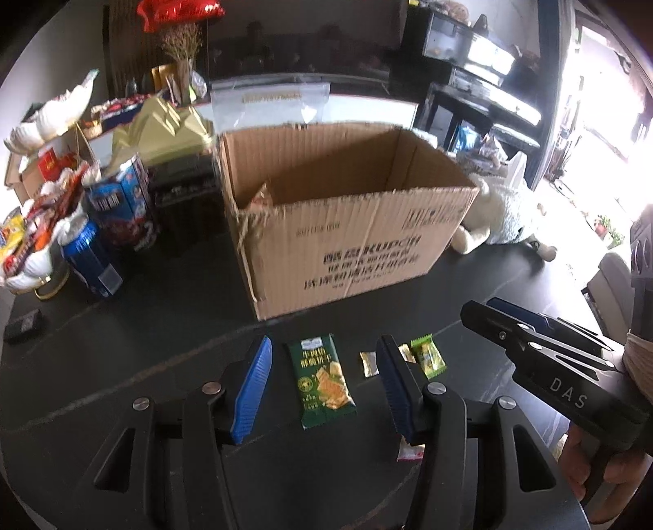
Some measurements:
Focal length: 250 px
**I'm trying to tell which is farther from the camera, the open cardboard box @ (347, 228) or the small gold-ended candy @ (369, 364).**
the small gold-ended candy

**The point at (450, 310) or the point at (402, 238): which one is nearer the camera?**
the point at (402, 238)

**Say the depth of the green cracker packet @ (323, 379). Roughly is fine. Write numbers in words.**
twenty-two centimetres

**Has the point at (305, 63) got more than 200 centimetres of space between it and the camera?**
nope

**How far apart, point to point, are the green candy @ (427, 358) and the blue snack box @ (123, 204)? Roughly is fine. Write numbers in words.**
forty-one centimetres

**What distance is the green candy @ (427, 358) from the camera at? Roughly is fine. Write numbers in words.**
twenty-four centimetres

